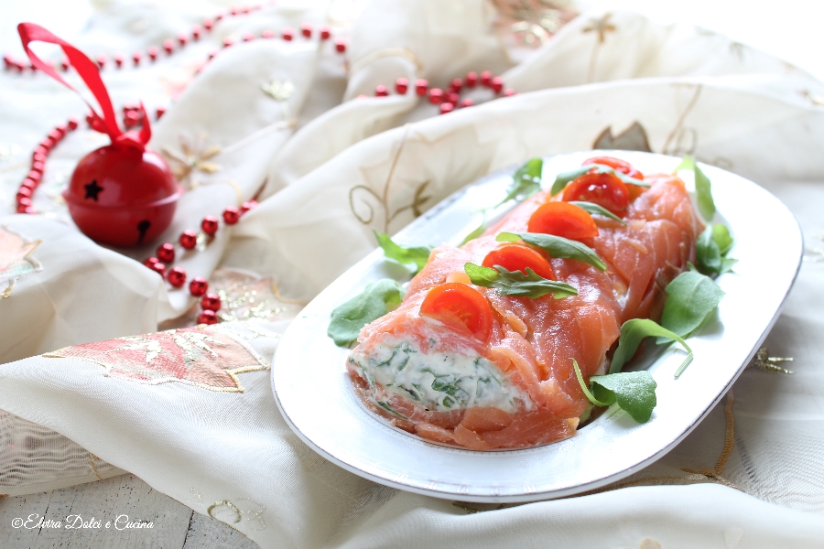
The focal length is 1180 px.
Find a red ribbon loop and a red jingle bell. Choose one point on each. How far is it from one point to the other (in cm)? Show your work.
Red ribbon loop: pixel (90, 81), depth ≈ 72.7 cm
Red jingle bell: pixel (114, 169), depth ≈ 72.3 cm
Gap across the image ≈ 5.7 cm
Depth gap = 72.7 - 72.3 = 0.4 cm
Total distance = √(gap across the image² + depth gap²) = √(5.7² + 0.4²) = 5.7 cm
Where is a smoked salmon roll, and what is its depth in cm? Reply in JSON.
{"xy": [525, 338], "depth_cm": 57.1}
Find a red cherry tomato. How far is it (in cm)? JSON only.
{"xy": [519, 260], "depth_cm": 58.9}
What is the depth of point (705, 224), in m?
0.702
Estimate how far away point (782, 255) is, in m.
0.648
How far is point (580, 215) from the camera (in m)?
0.627
